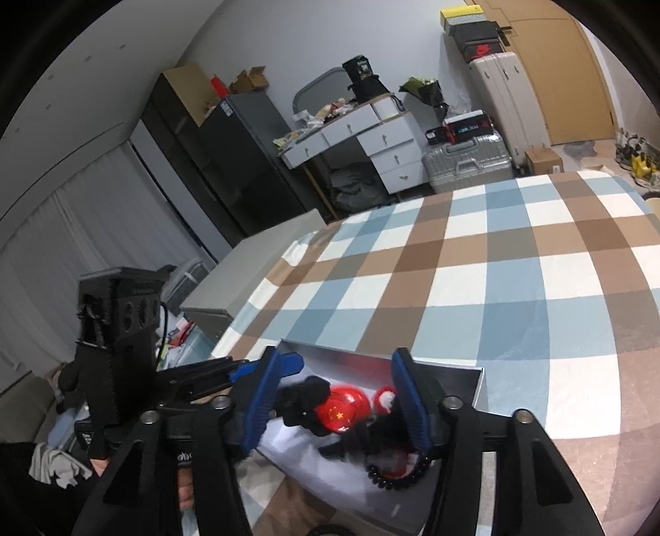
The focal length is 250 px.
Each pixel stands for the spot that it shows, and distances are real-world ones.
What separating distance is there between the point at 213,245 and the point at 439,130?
2783 mm

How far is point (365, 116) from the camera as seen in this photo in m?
1.282

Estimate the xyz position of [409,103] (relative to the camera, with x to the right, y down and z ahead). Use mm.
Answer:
(511, -1302, 1411)

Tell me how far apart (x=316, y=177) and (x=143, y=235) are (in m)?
2.356

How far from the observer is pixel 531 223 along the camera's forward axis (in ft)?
0.810

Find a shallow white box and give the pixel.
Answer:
(474, 382)

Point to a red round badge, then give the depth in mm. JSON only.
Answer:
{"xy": [345, 408], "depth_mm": 179}

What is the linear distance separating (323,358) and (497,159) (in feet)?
4.276

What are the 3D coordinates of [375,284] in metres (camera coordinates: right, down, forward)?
(0.050, -0.002, 0.333)

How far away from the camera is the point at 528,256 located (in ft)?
0.715

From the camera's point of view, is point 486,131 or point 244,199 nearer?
point 486,131

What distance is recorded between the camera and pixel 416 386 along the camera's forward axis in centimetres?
8.4

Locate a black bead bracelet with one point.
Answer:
(396, 483)

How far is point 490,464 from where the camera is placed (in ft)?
0.356

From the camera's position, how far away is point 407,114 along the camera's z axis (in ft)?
4.327

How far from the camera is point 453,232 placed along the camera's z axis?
0.326m

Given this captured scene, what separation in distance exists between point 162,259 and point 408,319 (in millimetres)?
3369

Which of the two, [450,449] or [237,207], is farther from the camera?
[237,207]

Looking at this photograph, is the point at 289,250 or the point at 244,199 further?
the point at 244,199

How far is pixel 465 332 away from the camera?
0.204 meters
